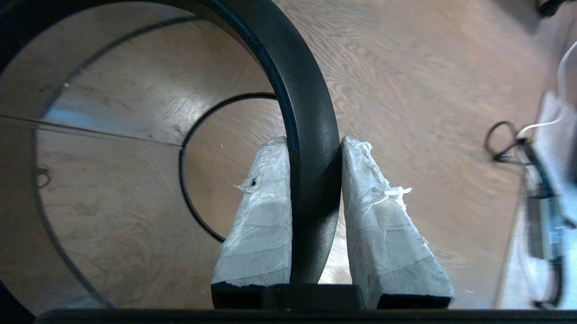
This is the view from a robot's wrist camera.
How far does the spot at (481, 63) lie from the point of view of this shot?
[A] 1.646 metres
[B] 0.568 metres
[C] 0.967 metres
[C]

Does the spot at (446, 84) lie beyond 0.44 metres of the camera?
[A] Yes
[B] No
[A]

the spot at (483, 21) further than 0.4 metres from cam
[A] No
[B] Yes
[B]

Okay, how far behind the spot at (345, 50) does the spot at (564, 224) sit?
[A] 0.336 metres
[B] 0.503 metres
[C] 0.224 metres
[C]

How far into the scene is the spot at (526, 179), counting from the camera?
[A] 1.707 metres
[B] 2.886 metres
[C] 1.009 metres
[C]

